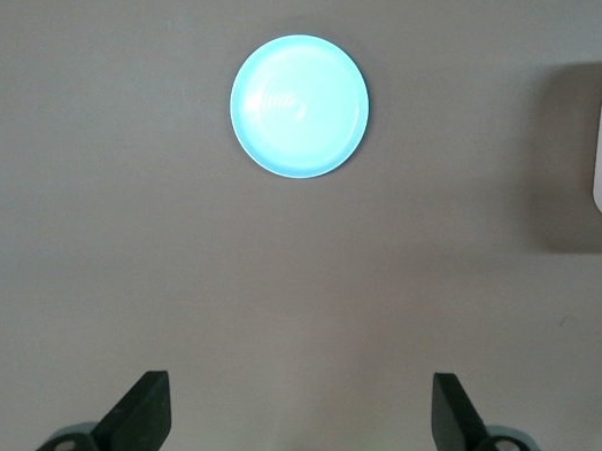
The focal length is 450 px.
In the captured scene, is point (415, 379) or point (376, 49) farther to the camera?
point (415, 379)

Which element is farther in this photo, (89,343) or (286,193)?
(89,343)

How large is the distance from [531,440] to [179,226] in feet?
2.09

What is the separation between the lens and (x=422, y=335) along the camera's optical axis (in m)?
0.66

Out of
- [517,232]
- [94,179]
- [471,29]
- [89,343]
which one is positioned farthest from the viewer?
[89,343]

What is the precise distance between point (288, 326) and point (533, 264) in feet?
1.22

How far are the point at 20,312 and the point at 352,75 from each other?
2.051ft

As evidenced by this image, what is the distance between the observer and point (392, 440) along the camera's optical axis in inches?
27.52

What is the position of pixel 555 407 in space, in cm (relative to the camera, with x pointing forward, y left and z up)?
(65.8, -39.3, -28.3)

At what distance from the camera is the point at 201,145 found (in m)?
0.64

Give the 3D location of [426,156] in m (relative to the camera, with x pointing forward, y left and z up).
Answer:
(0.606, -0.174, 0.095)

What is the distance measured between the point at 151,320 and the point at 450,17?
24.10 inches

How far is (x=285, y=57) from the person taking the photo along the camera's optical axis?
592mm

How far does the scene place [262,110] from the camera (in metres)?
0.61

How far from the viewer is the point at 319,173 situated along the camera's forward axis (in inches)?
24.15

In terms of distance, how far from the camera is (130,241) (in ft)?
2.23

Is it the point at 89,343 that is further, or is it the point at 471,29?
the point at 89,343

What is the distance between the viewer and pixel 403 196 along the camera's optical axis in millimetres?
621

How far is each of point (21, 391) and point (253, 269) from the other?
450 mm

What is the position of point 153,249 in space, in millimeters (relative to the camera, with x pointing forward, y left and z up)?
(677, 219, -36)

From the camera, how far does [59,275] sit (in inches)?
27.65

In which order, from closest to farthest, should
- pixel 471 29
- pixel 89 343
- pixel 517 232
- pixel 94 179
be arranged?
pixel 471 29 → pixel 517 232 → pixel 94 179 → pixel 89 343

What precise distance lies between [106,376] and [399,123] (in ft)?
1.98
